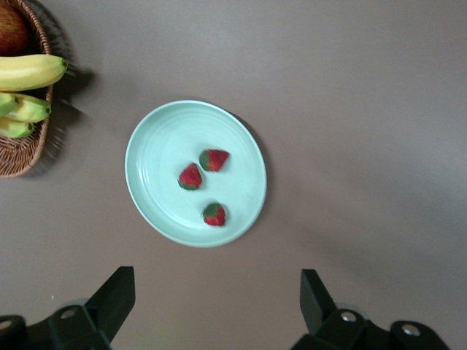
1. How far must the arm move sideways so the gripper is aligned with the mint-green plate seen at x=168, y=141?
Estimate: 3.3 inches to the left.
2. How far is the mint-green plate displaced vertically from the end effector's aim, in the end effector frame?
You need 3.6 inches up.
3. How should I move — left/right, up/down — so the gripper aims at the red strawberry seen at x=213, y=160?
Move 0.7 inches to the left and 2.7 inches up to align with the red strawberry seen at x=213, y=160.
